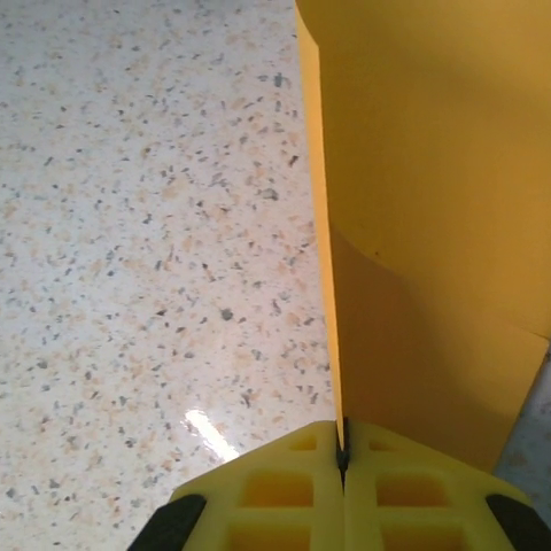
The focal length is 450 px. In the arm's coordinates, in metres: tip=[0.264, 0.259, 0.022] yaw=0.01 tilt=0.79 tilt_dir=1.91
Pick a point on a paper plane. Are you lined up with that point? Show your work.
Paper plane: at (474, 172)
Where the gripper would land, going straight down: (362, 442)
Error right in the picture ≈ 0.031 m
Error up in the picture ≈ 0.063 m
Picture right, in the arm's axes = (cos(yaw), sin(yaw)) = (cos(0.01), sin(0.01)) = (1.000, 0.010)
Picture up, in the arm's axes = (-sin(yaw), cos(yaw)) = (-0.010, 1.000)
Move = error right * picture right + error up * picture up = 0.031 * (1.000, 0.010) + 0.063 * (-0.010, 1.000) = (0.030, 0.063) m
Goal = tip + move = (0.264, 0.259) + (0.030, 0.063) = (0.294, 0.322) m
Distance to move = sqrt(0.030^2 + 0.063^2) = 0.070 m
Lined up (within 0.02 m)? 0.070 >= 0.02, so no
